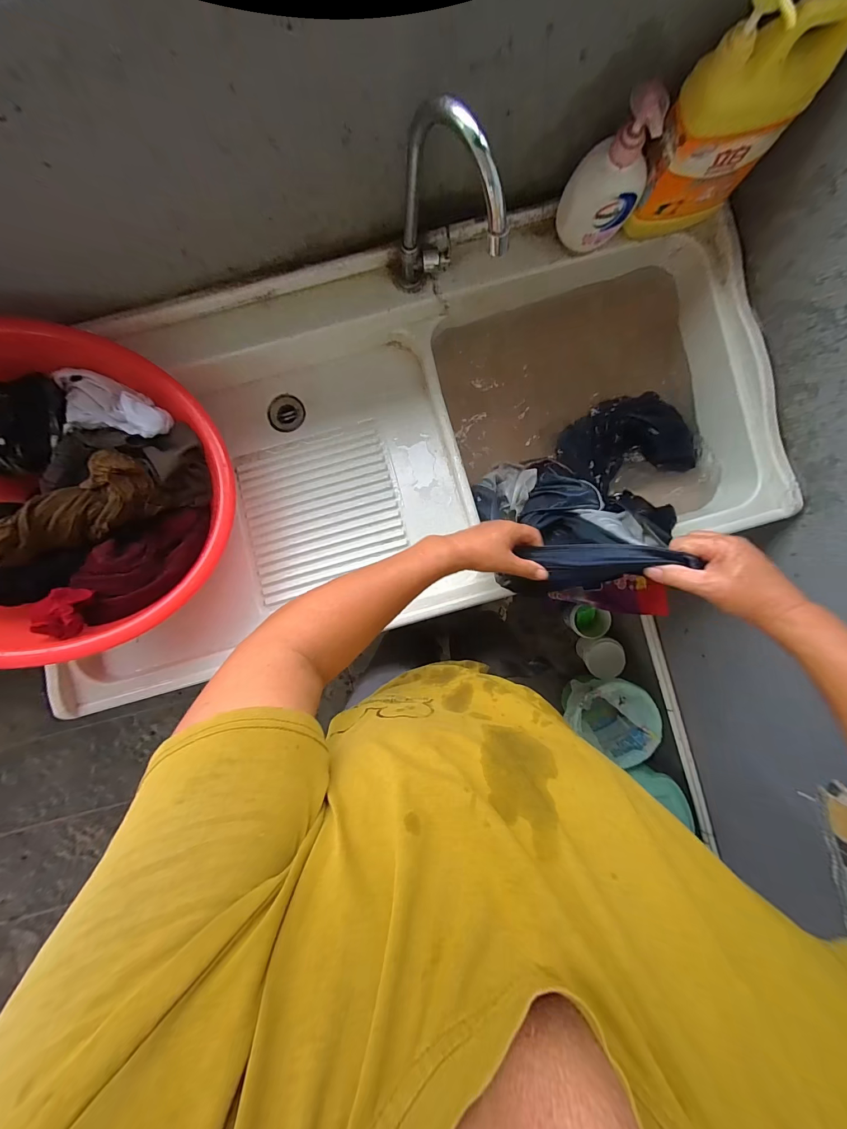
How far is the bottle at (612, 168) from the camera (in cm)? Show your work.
Edges: (667, 91), (565, 248)
Actual size ≈ 24.3 cm
Size in the image = √((667 − 565)² + (248 − 91)²) = 187 px
Focal length ≈ 370 px
Depth = focal length × actual size ÷ size in the image = 370 × 24.3 ÷ 187 = 48.1 cm
